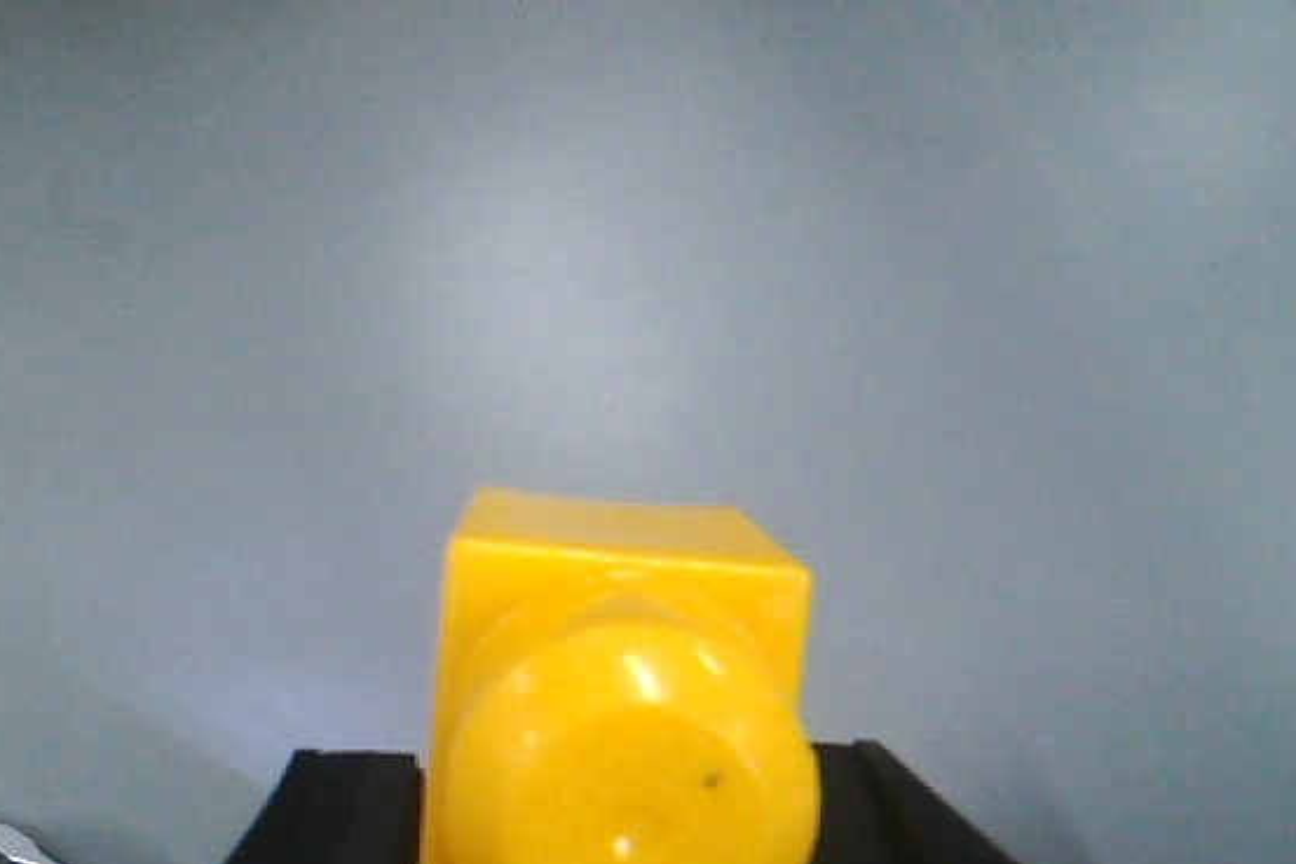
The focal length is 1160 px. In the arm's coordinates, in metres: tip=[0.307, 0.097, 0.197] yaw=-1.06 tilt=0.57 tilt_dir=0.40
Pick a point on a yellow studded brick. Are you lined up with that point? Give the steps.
Yellow studded brick: at (622, 680)
Going straight down, the gripper lands at: (583, 817)
Gap right in the picture ≈ 0.000 m
Gap up in the picture ≈ 0.013 m
Picture right, in the arm's axes = (cos(yaw), sin(yaw)) = (cos(-1.06), sin(-1.06)) = (0.489, -0.872)
Picture up, in the arm's axes = (-sin(yaw), cos(yaw)) = (0.872, 0.489)
Move = gap right × picture right + gap up × picture up = 0.000 × (0.489, -0.872) + 0.013 × (0.872, 0.489) = (0.011, 0.006) m
Goal = tip + move = (0.307, 0.097) + (0.011, 0.006) = (0.318, 0.103) m
Length of the move = √(0.011² + 0.006²) = 0.013 m
Lined up (within 0.02 m)? 0.013 < 0.02, so yes
